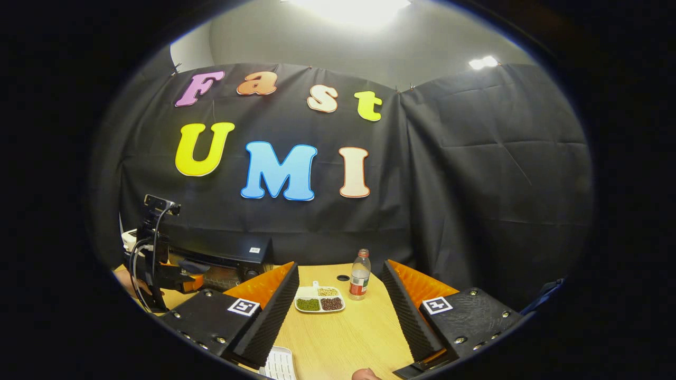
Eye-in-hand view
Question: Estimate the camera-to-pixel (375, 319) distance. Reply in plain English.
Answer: Estimated at 13.3 inches.

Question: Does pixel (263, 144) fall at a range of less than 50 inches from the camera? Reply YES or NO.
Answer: YES

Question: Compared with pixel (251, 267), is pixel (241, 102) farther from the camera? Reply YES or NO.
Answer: YES

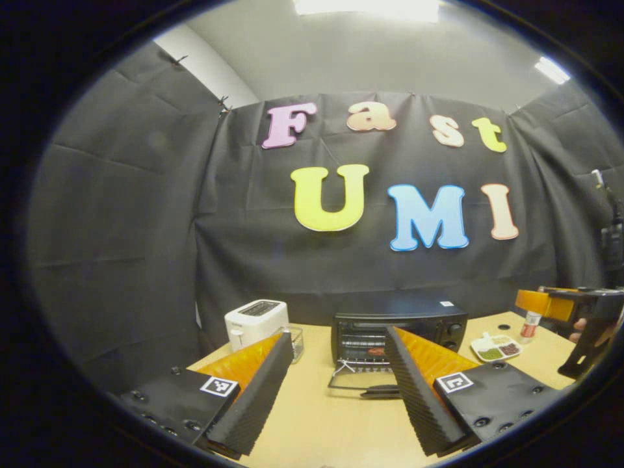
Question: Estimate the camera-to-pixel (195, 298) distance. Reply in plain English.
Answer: Estimated at 38.1 inches.

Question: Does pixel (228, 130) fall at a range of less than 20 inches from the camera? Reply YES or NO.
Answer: NO

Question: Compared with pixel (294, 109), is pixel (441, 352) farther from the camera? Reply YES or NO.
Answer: NO

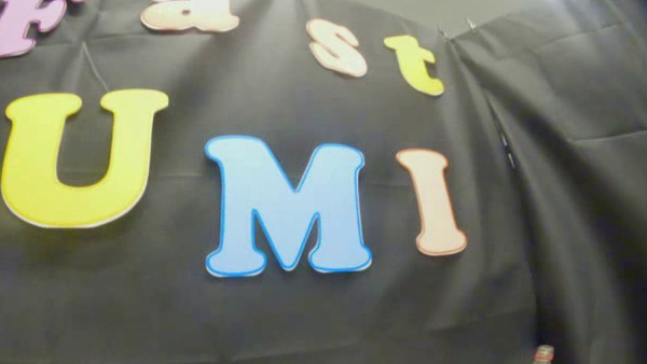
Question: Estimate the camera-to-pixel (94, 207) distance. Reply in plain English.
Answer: Estimated at 20.4 inches.

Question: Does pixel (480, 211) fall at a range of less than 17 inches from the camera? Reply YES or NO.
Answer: NO

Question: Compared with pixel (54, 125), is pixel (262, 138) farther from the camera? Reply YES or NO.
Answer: YES

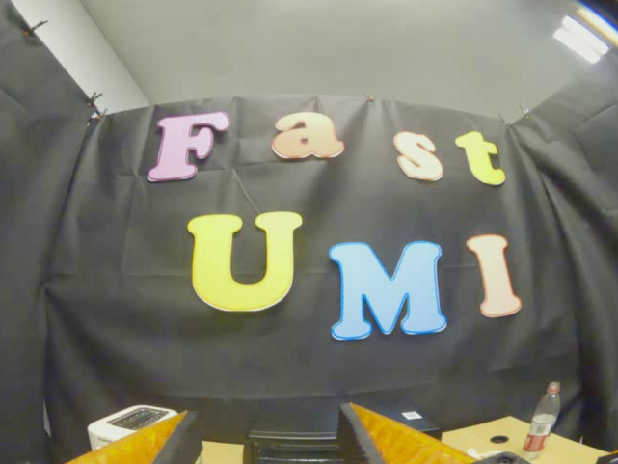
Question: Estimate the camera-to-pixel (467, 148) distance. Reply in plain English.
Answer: Estimated at 48.7 inches.

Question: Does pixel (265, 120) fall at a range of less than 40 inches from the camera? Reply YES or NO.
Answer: NO

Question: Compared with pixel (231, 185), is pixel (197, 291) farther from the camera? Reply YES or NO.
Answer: NO

